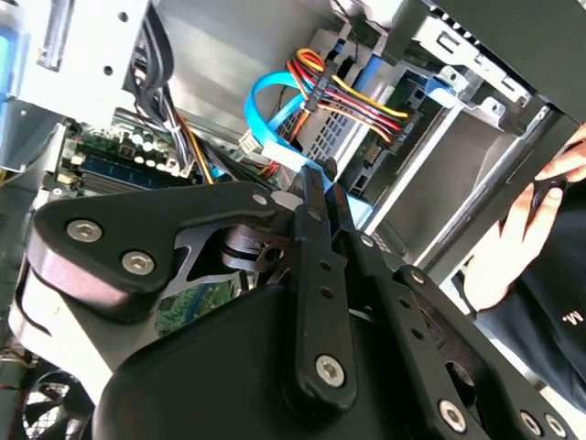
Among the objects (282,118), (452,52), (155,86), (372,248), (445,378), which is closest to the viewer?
(445,378)

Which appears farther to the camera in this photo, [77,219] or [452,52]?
[452,52]

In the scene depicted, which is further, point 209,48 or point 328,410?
point 209,48

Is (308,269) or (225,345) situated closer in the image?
(225,345)

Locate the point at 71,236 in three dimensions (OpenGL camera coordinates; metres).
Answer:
(-0.043, -0.004, -0.070)

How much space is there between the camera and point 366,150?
0.666ft

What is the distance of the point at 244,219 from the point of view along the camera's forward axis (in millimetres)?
109

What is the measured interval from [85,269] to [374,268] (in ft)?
0.259

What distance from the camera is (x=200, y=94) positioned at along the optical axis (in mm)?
305

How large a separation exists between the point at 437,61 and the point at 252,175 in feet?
0.496

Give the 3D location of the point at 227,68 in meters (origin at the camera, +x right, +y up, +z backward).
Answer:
(-0.053, 0.123, -0.299)

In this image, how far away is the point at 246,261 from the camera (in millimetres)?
114

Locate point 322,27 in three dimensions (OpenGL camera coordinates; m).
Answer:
(0.025, 0.156, -0.297)

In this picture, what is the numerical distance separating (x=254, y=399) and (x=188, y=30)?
28.5 cm

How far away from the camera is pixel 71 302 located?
0.070 m

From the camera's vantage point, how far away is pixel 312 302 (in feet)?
0.263

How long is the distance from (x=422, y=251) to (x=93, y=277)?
207 millimetres

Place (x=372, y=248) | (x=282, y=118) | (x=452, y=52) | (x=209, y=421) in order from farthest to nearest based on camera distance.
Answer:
1. (x=282, y=118)
2. (x=452, y=52)
3. (x=372, y=248)
4. (x=209, y=421)

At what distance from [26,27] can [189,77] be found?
0.592ft

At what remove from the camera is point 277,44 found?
0.297 m

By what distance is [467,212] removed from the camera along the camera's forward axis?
22.0cm

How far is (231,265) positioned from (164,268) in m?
0.039

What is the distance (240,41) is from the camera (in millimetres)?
290
